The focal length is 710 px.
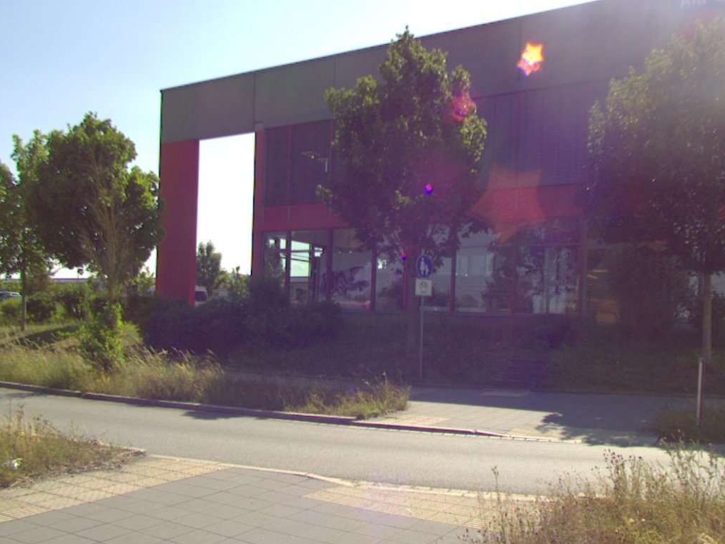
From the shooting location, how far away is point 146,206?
25.8 m

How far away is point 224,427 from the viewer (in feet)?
35.6

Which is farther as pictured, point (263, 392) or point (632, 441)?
point (263, 392)

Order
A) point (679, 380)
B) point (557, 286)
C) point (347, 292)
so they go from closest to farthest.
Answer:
1. point (679, 380)
2. point (557, 286)
3. point (347, 292)

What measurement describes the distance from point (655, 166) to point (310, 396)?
897cm

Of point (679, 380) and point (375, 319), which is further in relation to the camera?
point (375, 319)

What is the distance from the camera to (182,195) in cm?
3491

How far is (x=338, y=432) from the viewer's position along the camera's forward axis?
10765 mm

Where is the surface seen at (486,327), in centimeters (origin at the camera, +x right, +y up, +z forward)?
(394, -171, 2241)

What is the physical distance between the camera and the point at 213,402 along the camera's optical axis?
1322 cm

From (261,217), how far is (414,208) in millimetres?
14853

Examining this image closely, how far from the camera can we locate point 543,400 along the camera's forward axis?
48.1 ft

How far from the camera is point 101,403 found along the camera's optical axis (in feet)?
46.2

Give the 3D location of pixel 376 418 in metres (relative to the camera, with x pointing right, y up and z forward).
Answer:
(0.24, -2.39, 11.74)

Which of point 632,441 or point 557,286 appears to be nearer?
point 632,441

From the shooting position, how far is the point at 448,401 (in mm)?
14430

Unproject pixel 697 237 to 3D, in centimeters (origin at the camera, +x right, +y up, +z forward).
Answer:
(720, 71, 1526)

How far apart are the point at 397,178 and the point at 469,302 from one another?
8.70 meters

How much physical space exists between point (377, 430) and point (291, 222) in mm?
20987

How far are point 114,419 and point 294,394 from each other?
3096 mm

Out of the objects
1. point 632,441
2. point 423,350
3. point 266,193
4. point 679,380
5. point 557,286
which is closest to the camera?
point 632,441

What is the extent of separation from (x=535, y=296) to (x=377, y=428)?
16.5 m

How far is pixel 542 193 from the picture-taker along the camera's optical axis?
83.2ft
